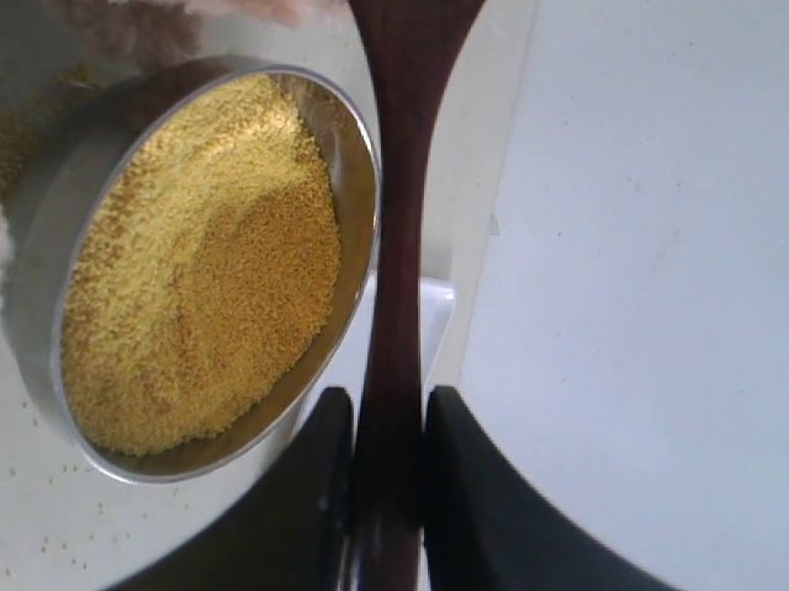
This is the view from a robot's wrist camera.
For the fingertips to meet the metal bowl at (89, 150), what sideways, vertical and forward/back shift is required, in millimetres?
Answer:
left by 72 millimetres, up by 47 millimetres, forward by 48 millimetres
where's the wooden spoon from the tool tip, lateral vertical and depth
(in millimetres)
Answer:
right by 4 millimetres, up by 73 millimetres, forward by 11 millimetres
